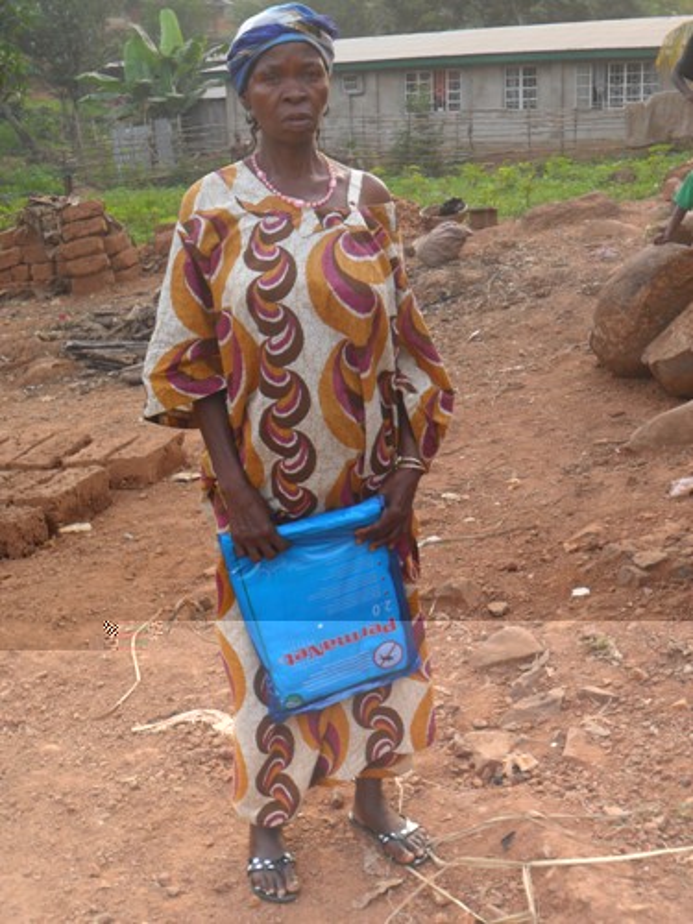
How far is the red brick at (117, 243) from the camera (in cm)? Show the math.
Edge pixels: (105, 250), (130, 239)
True size ≈ 22.6 cm
Size in pixels = √((130 - 105)² + (250 - 239)²) = 27 px
Focal length ≈ 1170 px
Distance = focal length × true size / size in pixels = 1170 × 22.6 / 27 = 979.3 cm
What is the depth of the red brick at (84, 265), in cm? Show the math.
Edge pixels: (64, 271), (109, 260)
True size ≈ 30.0 cm
Size in pixels = √((109 - 64)² + (271 - 260)²) = 46 px
Distance = focal length × true size / size in pixels = 1170 × 30.0 / 46 = 763.0 cm
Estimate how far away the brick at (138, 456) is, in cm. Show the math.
Edge pixels: (110, 483), (184, 435)
True size ≈ 35.0 cm
Size in pixels = √((184 - 110)² + (483 - 435)²) = 88 px
Distance = focal length × true size / size in pixels = 1170 × 35.0 / 88 = 465.3 cm
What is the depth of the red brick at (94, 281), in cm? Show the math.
Edge pixels: (69, 289), (114, 278)
True size ≈ 30.3 cm
Size in pixels = √((114 - 69)² + (289 - 278)²) = 46 px
Distance = focal length × true size / size in pixels = 1170 × 30.3 / 46 = 770.7 cm
